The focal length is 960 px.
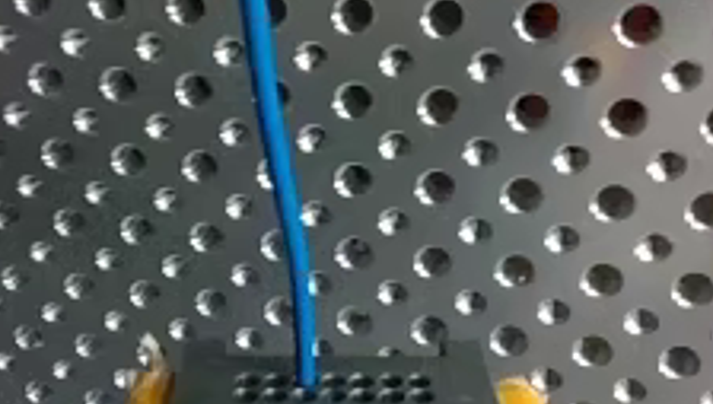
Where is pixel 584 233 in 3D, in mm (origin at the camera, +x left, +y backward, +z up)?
(-53, -225, -8)

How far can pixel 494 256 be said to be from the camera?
0.233 m

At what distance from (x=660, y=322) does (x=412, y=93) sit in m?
0.080

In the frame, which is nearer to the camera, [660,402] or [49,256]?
[660,402]

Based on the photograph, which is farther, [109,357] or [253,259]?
[109,357]

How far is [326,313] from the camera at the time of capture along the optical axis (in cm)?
25.2

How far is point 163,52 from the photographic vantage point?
0.233 meters

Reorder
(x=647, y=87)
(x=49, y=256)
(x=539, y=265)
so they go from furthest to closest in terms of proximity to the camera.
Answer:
(x=49, y=256)
(x=539, y=265)
(x=647, y=87)

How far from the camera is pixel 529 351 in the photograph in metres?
0.242

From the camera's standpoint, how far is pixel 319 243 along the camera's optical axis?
24.3 centimetres

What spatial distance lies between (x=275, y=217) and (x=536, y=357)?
2.95 inches

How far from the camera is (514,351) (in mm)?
245

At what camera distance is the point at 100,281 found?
0.266 m

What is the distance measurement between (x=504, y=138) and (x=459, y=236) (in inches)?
1.08

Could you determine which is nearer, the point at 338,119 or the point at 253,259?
the point at 338,119

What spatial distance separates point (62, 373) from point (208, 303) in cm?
5.8

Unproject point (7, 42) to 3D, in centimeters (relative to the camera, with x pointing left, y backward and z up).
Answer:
(8.8, -24.4, 4.0)

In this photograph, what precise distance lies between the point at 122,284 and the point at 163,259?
0.66 inches

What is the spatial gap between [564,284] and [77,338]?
14.1cm

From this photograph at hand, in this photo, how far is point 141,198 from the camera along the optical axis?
251mm

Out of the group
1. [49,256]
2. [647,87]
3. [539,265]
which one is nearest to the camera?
[647,87]

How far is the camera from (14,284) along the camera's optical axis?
27.5 cm

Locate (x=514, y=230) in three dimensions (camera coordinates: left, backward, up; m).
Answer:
(-0.037, -0.229, -0.007)
